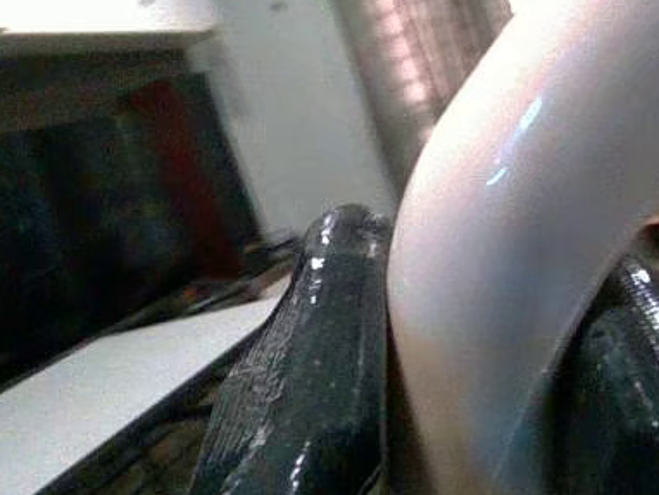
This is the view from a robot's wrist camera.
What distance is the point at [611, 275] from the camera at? 6.7 centimetres
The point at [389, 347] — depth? 7.0 centimetres
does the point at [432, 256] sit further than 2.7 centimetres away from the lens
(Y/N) Y
